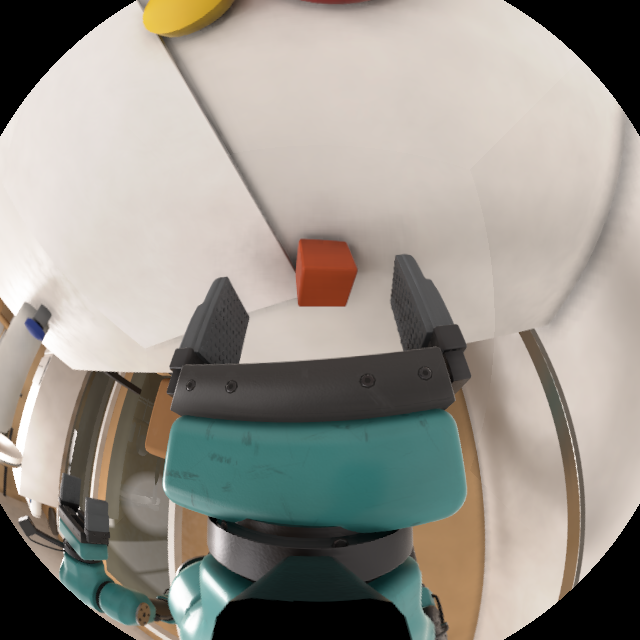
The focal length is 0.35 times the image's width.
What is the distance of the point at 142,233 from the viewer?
0.411 ft

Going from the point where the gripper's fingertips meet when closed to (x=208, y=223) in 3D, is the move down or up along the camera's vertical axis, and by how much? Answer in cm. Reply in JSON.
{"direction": "up", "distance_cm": 4.8}

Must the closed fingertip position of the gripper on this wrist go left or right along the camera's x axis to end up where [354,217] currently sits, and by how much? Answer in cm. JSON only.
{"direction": "right", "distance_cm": 2.7}

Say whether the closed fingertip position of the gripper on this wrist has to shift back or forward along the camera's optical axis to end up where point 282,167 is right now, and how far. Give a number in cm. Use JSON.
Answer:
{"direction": "back", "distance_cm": 2.1}

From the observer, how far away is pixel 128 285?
0.162 m

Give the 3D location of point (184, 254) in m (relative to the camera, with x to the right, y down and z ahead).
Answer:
(-0.106, -0.051, 0.146)

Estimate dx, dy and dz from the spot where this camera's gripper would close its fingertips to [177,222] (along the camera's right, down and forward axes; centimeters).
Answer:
(-9.7, -5.1, -0.5)

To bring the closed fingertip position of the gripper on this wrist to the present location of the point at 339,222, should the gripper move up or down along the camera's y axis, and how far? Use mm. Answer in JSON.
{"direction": "up", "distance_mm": 47}

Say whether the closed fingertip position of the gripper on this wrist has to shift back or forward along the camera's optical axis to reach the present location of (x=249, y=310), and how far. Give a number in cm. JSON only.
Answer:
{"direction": "forward", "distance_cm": 6.8}

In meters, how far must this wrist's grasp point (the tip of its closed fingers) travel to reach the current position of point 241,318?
0.049

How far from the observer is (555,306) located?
19.7 cm

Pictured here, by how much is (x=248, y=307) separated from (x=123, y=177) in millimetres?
156

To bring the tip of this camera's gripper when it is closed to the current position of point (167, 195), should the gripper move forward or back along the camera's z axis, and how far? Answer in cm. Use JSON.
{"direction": "back", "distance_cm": 2.2}

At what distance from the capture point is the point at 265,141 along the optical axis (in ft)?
0.312

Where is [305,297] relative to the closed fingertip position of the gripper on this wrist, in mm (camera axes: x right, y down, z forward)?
(-5, 4, 11)

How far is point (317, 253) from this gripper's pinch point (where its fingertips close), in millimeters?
23

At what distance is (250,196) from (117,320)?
24.4 centimetres

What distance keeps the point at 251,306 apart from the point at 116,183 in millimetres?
160

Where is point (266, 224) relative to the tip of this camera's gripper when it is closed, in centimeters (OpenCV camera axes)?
(-3.1, -4.5, 0.5)

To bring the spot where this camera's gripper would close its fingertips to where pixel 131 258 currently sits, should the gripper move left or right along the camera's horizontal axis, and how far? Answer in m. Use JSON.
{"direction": "left", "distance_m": 0.161}
